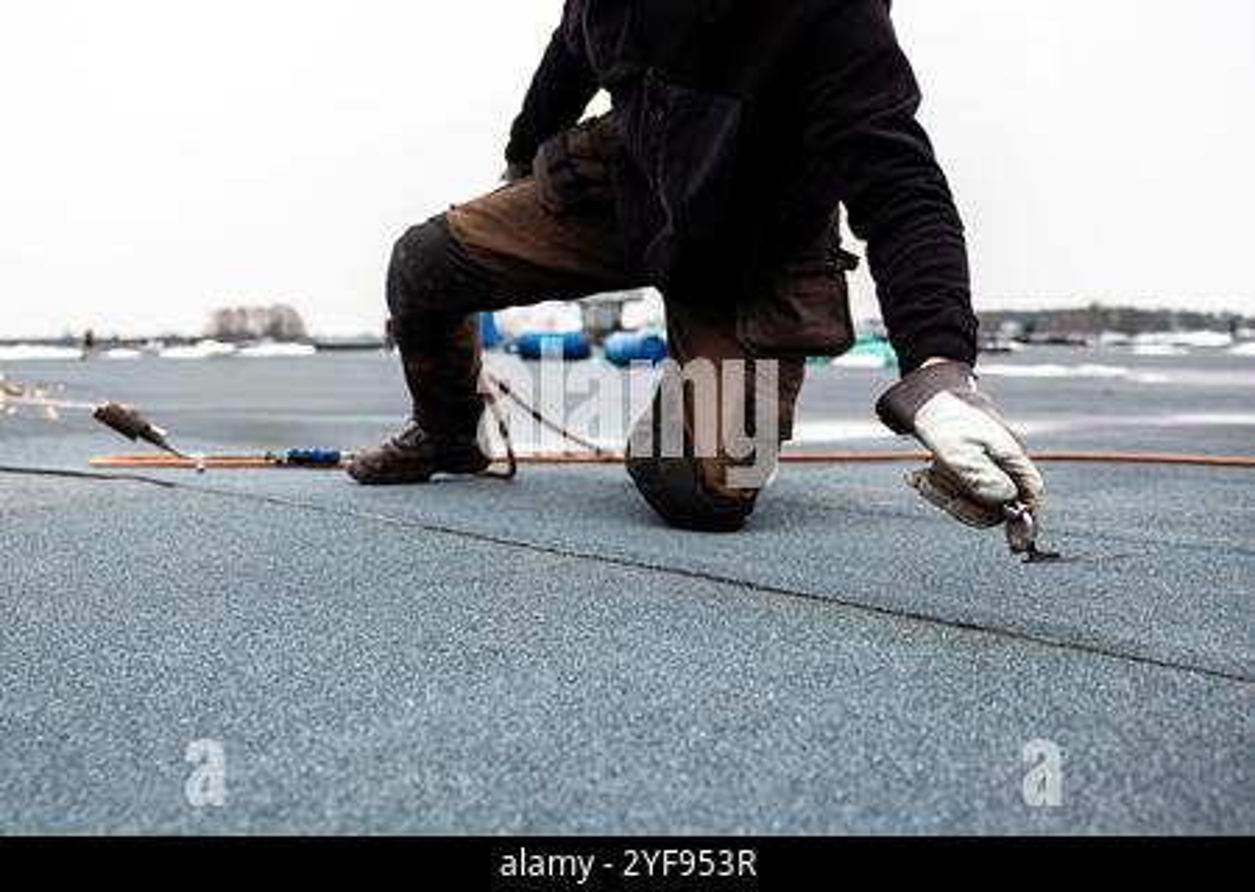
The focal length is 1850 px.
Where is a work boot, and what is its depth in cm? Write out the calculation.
Position in the image: (419, 458)
Opposite edges: (350, 466), (483, 452)
Size in pixels = sqrt((483 - 350)^2 + (466 - 452)^2) = 134 px
True size ≈ 26.9 cm
Depth = focal length * true size / size in pixels = 1850 * 26.9 / 134 = 371.4 cm
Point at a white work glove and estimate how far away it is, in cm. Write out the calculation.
Position in the image: (966, 452)
Opposite edges: (910, 377), (1030, 547)
Size in pixels = sqrt((1030 - 910)^2 + (547 - 377)^2) = 208 px
True size ≈ 26.2 cm
Depth = focal length * true size / size in pixels = 1850 * 26.2 / 208 = 233.0 cm
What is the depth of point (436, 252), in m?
3.45
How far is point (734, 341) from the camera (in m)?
3.19
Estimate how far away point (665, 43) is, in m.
2.82
